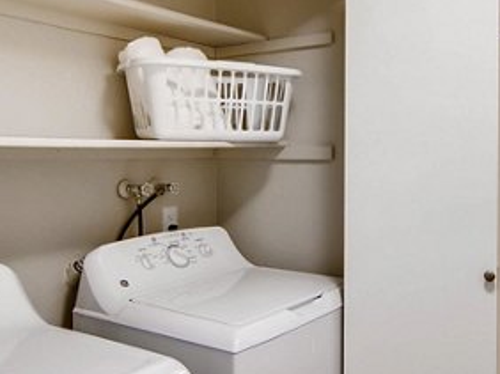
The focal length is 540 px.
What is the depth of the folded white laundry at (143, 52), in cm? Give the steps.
Opposite edges: (117, 56), (161, 44)
Actual size: about 14.8 cm
Apparent size = sqrt((161 - 117)^2 + (56 - 44)^2) = 46 px
Distance from the camera = focal length * actual size / apparent size = 540 * 14.8 / 46 = 173.7 cm
